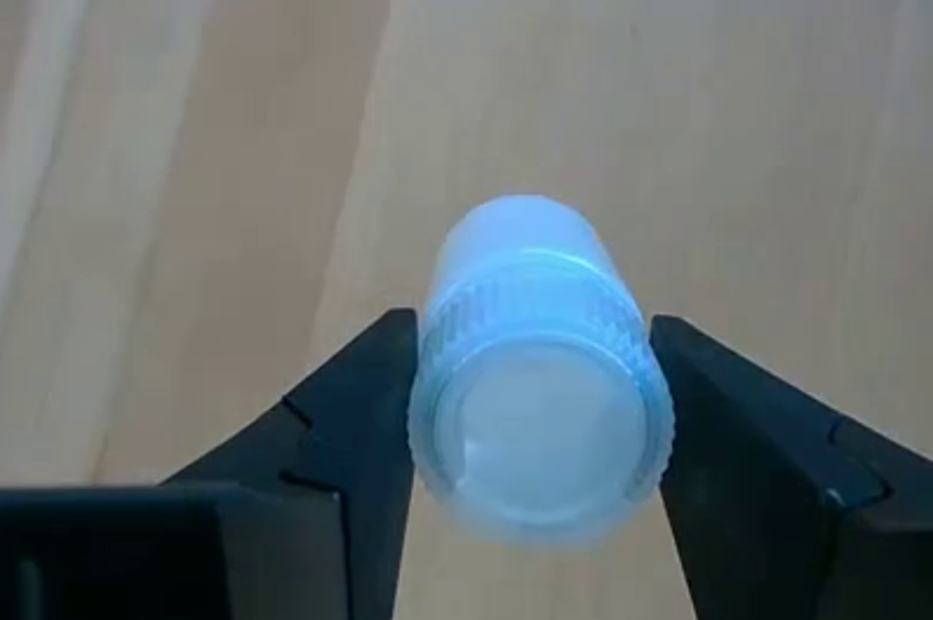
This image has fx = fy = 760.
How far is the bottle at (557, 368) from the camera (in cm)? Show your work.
Actual size ≈ 2.8 cm
Edges: (417, 368), (659, 368)
Apparent size = 659 − 417 = 242 px
Depth = focal length × actual size ÷ apparent size = 760 × 2.8 ÷ 242 = 8.8 cm
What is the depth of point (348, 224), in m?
0.210
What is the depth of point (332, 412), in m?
0.073
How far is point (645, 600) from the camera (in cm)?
21.0
